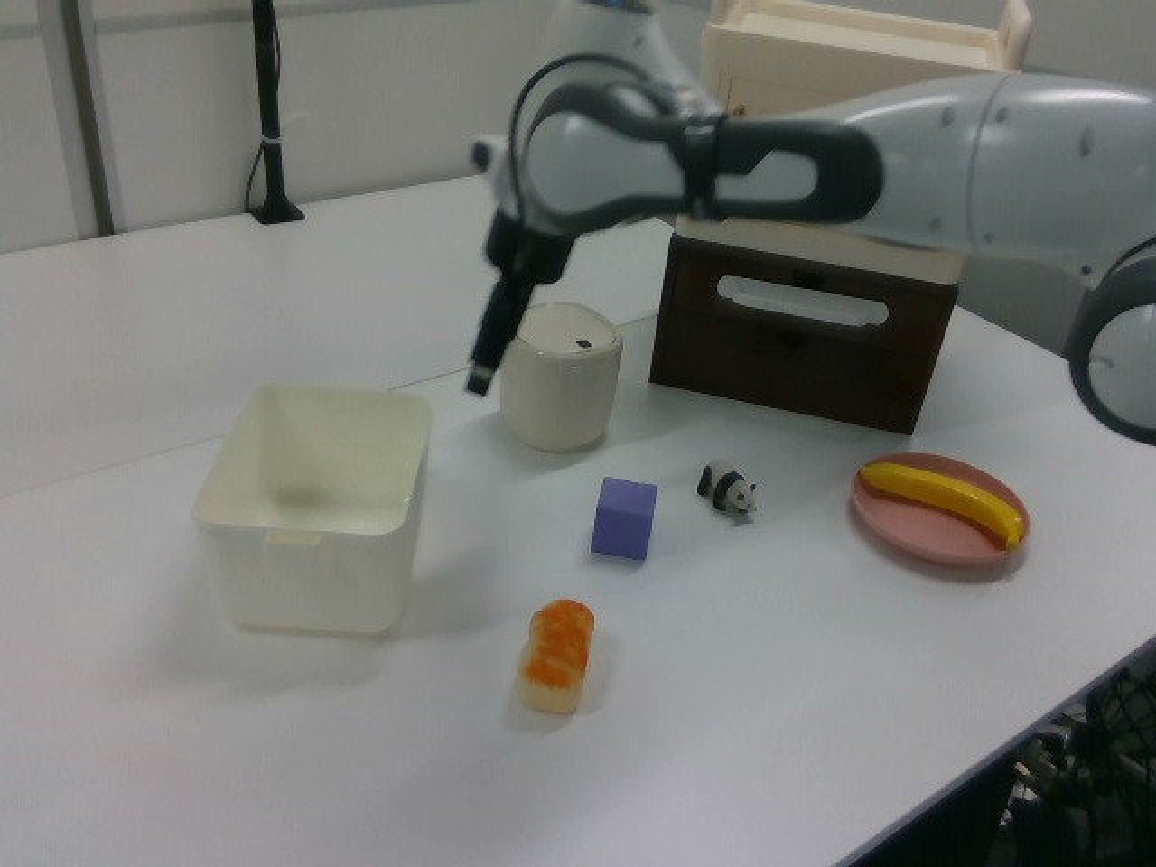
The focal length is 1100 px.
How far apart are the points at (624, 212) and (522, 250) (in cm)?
18.7
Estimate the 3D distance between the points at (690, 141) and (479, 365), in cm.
33.4
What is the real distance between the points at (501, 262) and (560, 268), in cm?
5.2
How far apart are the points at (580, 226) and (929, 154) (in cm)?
24.0
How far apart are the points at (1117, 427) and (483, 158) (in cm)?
55.6
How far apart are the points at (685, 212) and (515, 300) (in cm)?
25.5
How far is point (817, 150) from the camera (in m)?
0.670
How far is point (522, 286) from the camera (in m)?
0.943
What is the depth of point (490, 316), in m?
0.928
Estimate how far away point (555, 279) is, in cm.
95.3
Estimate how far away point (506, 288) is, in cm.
94.5
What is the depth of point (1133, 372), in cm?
57.7
